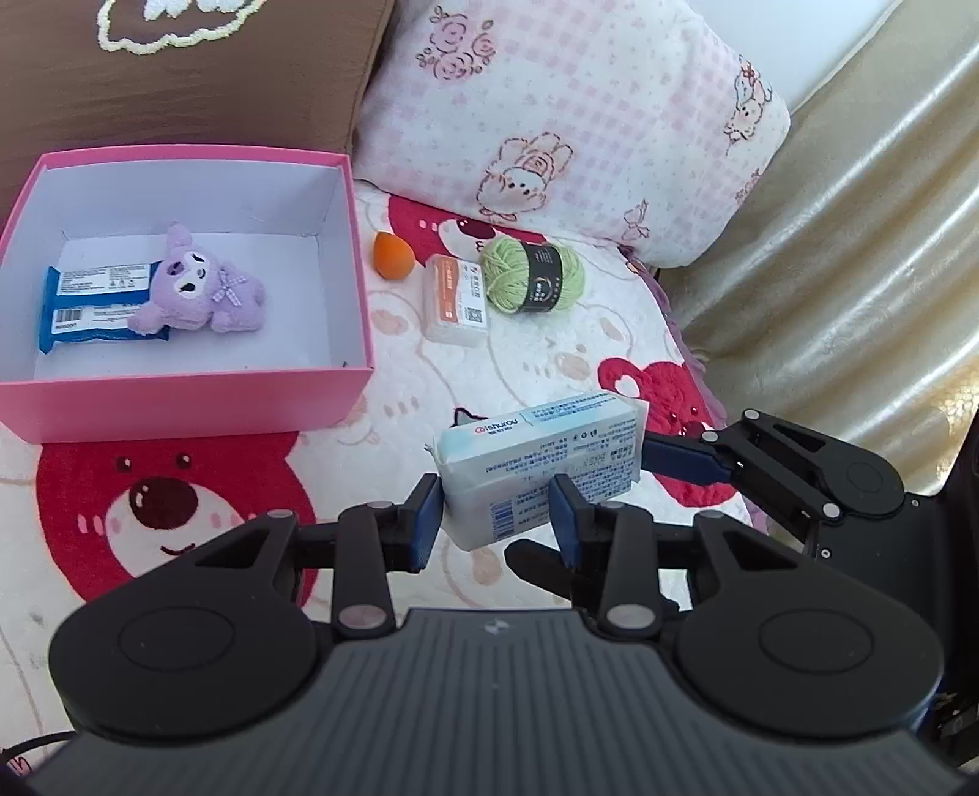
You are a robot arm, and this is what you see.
Prompt: Distance of the pink box @ [273, 211] relative to the pink checked pillow @ [610, 120]?
Response: 15.5 inches.

Prompt: I'm wondering whether the orange egg-shaped sponge is less wide than 1 inch. Yes or no?
Response: No.

Prompt: How do the purple plush and the orange egg-shaped sponge compare, which is closer to the camera?
Response: The purple plush.

